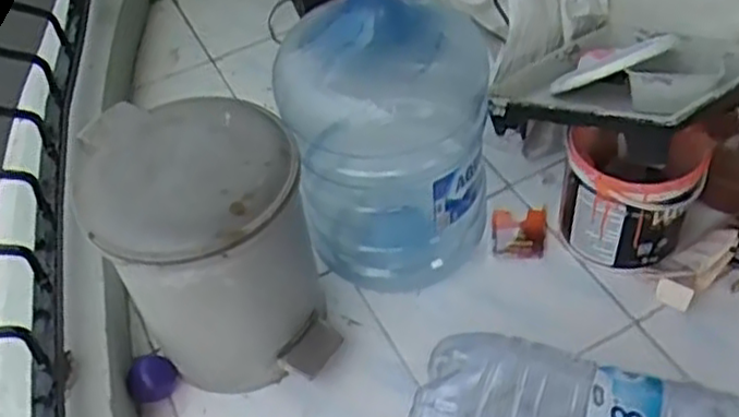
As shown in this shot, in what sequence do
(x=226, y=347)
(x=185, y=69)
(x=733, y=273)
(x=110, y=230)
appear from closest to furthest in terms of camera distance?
1. (x=110, y=230)
2. (x=226, y=347)
3. (x=733, y=273)
4. (x=185, y=69)

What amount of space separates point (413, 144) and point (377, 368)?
1.038 feet

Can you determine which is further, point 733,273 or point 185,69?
point 185,69

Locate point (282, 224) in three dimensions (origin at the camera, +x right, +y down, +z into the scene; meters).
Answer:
(-0.098, 0.018, 0.871)

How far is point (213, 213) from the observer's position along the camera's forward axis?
80.4cm

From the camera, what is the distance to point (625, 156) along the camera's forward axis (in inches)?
39.01

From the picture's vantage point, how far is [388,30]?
876 mm

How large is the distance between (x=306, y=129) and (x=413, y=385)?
0.368m

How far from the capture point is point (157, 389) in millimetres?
1016

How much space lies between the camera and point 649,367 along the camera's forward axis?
1.014 m

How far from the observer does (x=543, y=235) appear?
112.4 centimetres

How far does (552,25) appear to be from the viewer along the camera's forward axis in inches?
43.86

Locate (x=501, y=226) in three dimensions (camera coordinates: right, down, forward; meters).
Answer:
(0.201, 0.027, 1.168)

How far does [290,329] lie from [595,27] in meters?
0.646

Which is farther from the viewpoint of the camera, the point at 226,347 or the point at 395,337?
the point at 395,337

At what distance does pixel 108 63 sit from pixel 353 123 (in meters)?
0.724

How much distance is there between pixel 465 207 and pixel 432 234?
0.244 ft

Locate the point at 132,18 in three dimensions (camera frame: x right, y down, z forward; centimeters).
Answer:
(-47.7, -38.3, 154.8)

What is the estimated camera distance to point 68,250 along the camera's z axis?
1022 millimetres

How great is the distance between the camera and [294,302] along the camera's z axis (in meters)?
0.972

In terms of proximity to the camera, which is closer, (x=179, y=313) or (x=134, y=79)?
(x=179, y=313)

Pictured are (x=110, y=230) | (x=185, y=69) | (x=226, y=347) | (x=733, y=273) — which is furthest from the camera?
(x=185, y=69)

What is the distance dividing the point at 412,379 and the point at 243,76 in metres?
0.697
